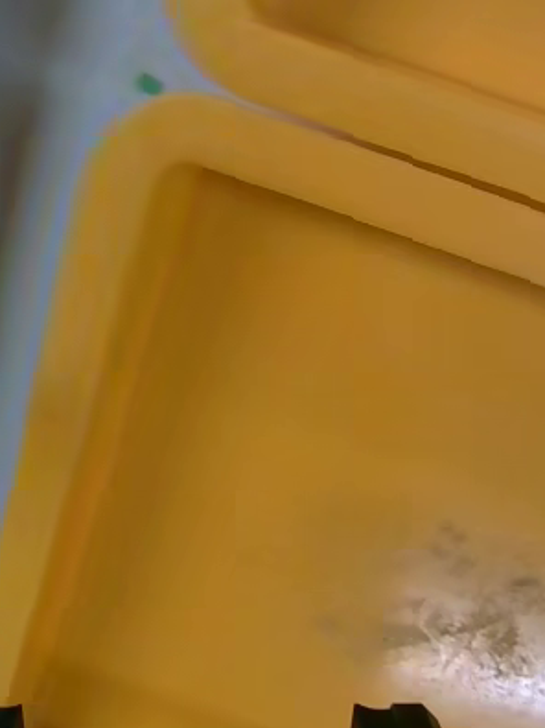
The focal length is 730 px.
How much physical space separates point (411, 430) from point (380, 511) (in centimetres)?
3.4

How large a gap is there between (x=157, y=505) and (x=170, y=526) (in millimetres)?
10

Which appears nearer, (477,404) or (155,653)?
(477,404)

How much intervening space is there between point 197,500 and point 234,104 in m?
0.157

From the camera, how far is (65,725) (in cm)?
31.7

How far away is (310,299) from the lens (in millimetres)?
239

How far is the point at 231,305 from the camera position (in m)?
0.240

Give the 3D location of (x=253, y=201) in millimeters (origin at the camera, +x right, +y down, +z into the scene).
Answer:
(-6, -50, 227)

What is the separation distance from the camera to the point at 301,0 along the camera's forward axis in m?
0.205

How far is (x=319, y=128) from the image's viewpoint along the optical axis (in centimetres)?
15.7

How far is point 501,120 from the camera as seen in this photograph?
0.515 ft

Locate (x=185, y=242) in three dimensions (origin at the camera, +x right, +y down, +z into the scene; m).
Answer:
(-0.028, -0.039, 0.232)

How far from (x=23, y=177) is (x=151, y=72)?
53mm

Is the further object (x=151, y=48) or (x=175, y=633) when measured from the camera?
(x=175, y=633)

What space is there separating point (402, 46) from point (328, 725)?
0.860ft

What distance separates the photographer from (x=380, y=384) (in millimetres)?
249

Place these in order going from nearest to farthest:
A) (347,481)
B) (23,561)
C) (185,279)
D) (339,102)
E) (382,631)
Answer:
(339,102) < (23,561) < (185,279) < (347,481) < (382,631)

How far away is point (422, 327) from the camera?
0.242 meters

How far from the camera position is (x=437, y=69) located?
21.2 cm

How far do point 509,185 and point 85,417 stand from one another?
0.375 ft

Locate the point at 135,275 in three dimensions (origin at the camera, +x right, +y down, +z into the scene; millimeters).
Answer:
(-33, -21, 173)

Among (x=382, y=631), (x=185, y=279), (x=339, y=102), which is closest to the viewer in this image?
(x=339, y=102)

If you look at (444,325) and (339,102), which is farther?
(444,325)
